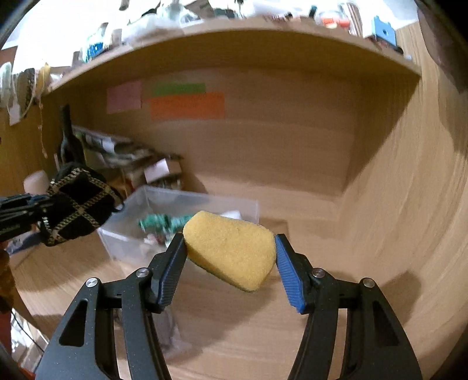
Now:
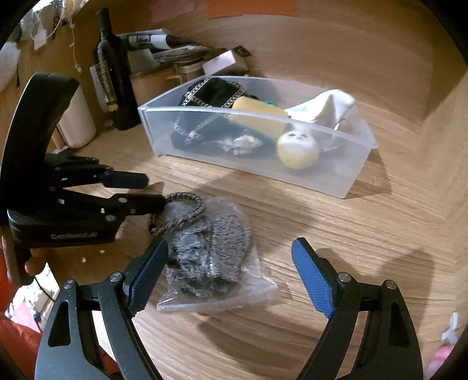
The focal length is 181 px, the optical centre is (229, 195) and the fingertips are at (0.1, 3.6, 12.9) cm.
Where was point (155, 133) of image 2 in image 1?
[109, 243]
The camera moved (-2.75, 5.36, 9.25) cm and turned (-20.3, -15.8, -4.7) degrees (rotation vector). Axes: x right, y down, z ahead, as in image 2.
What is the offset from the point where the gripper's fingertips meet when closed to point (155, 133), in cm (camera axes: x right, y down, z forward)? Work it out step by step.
Match in image 1: (109, 243)
Lens distortion: too large to triangulate
Depth by eye ≈ 20.6 cm
Right of the camera ≈ -9.4 cm
Down from the camera ≈ -7.8 cm
Offset = (right, down, depth) - fingertips = (-9.4, -7.8, 20.6) - (0.1, 3.6, 12.9) = (-9.5, -11.4, 7.7) cm
If I closed now, would that point be between the fingertips? no
